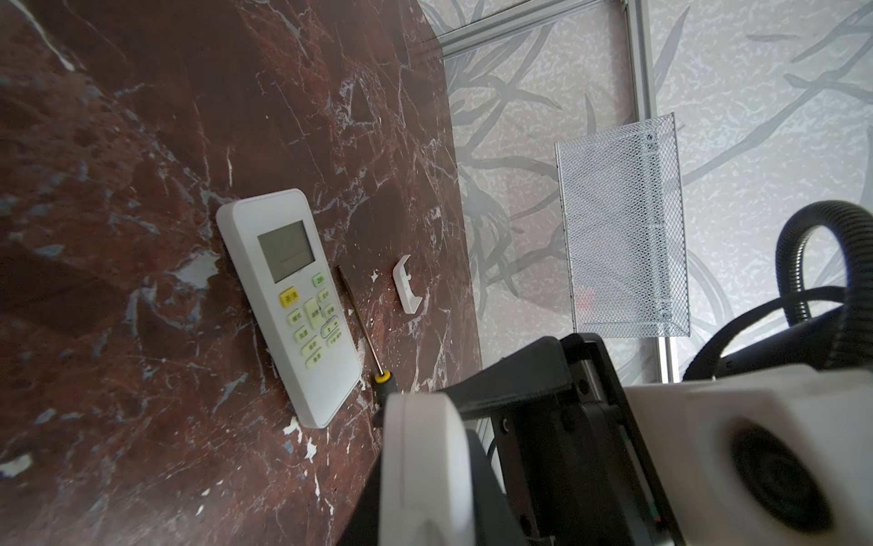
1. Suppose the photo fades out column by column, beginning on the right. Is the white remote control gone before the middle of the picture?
No
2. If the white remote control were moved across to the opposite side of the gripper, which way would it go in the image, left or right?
Right
